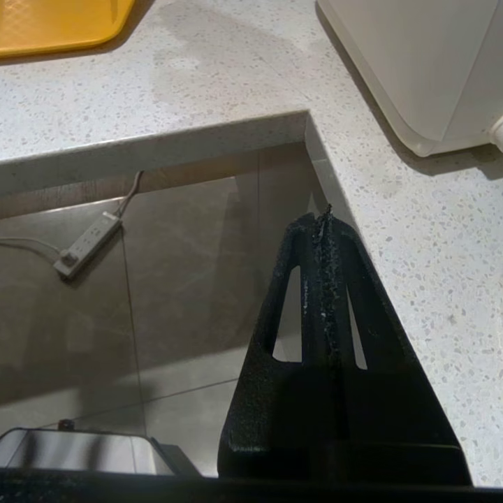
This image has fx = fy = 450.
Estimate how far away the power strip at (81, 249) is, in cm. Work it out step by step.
True span: about 21.9 cm
Endpoints: (59, 274), (113, 214)
Span in pixels = sqrt((113 - 59)^2 + (274 - 214)^2) = 81 px
Depth = focal length * true span / span in pixels = 450 * 21.9 / 81 = 121.7 cm
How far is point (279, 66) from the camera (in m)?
0.39
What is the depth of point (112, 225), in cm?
128.1
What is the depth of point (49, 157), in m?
0.34
